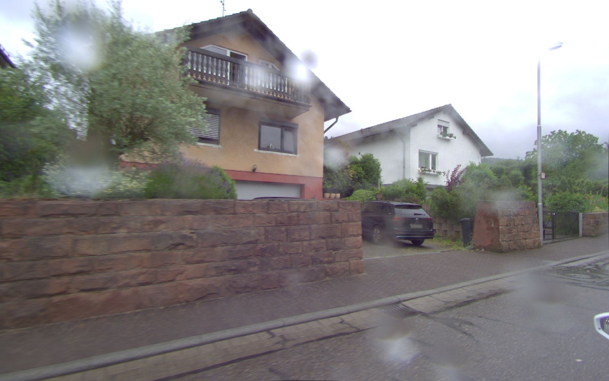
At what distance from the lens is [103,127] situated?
5.20 metres

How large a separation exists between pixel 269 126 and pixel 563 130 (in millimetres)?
68179

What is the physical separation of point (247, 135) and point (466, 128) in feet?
60.8

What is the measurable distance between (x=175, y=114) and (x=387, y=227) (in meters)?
6.99

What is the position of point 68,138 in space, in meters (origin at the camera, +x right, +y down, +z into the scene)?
(-3.99, -0.88, 5.23)

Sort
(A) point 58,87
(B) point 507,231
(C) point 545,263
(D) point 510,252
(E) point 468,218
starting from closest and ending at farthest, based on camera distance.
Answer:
(A) point 58,87 → (C) point 545,263 → (D) point 510,252 → (B) point 507,231 → (E) point 468,218

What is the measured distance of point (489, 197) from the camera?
9.76 meters

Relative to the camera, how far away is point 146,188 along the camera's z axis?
5.16 metres

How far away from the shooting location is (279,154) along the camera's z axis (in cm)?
1416

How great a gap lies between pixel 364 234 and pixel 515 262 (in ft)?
19.8

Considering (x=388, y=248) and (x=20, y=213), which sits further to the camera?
(x=388, y=248)

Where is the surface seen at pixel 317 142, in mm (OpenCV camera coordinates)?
(529, -2382, 15355)

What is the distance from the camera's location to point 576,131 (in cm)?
5894

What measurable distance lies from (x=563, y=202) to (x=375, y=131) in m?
12.4

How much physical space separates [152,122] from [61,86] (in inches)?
59.4

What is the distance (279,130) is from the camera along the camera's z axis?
1753cm

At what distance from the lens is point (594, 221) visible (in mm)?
13319

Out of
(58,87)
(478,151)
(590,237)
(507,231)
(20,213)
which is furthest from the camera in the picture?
(478,151)

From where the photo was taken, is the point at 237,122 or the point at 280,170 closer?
the point at 237,122

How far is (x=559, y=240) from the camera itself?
1096 cm

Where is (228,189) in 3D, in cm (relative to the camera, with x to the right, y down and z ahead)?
(-160, -8, 642)

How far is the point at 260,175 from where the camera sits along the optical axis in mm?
13669

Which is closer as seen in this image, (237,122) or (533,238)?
(533,238)
